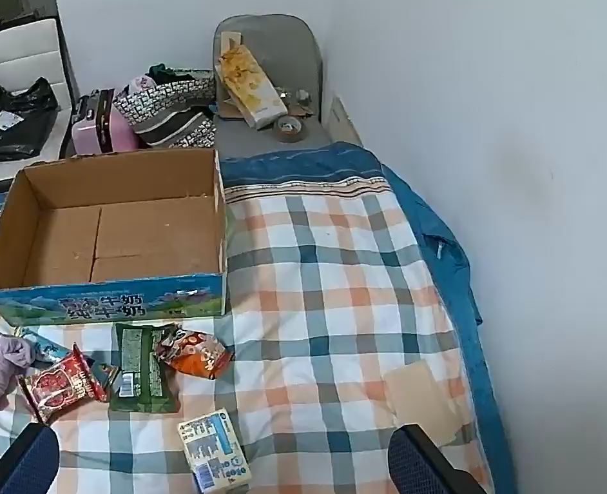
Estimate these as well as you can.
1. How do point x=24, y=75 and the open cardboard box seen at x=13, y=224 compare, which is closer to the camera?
the open cardboard box seen at x=13, y=224
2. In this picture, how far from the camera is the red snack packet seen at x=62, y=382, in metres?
about 0.398 m
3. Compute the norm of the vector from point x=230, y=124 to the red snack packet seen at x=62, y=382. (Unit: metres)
about 1.106 m
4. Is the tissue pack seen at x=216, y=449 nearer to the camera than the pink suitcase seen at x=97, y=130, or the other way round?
the tissue pack
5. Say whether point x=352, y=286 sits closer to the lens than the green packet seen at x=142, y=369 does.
nope
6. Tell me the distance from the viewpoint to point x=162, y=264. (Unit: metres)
about 0.568 m
